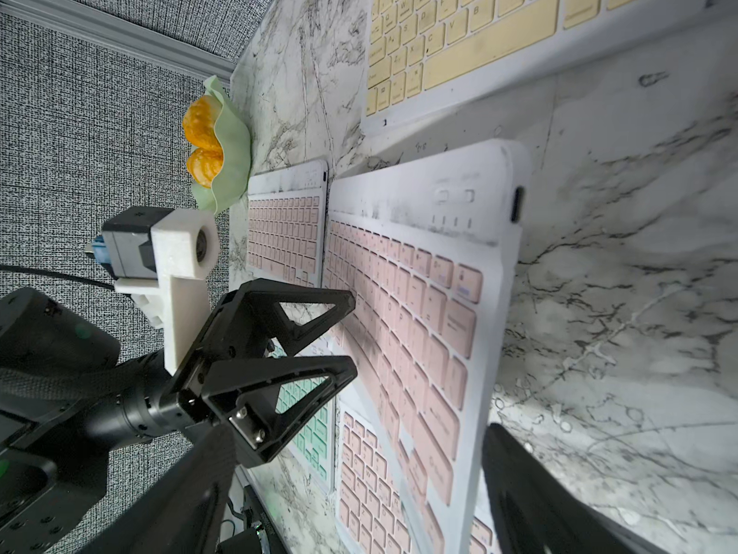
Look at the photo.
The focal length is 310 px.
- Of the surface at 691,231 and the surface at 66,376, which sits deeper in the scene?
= surface at 66,376
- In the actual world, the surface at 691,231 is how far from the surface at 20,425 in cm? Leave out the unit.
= 31.8
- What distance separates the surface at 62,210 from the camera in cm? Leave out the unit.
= 54.0
